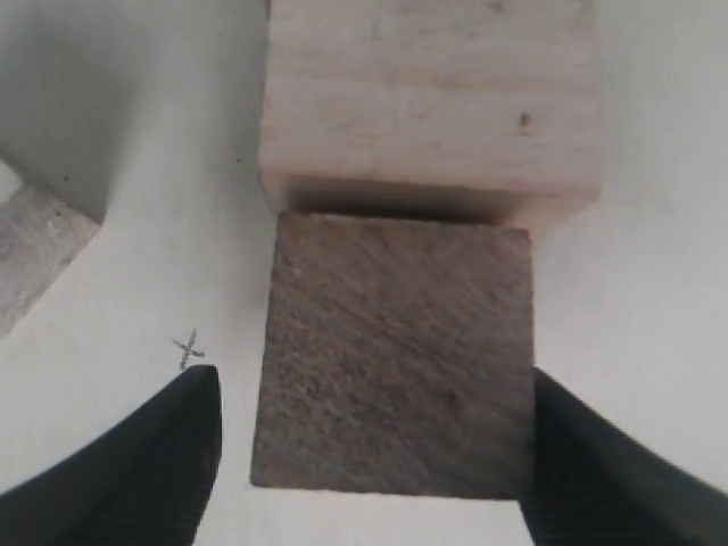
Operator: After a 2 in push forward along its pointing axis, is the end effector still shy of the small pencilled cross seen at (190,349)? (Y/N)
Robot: N
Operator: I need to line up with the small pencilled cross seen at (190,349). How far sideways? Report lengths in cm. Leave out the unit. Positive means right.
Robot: -4.5
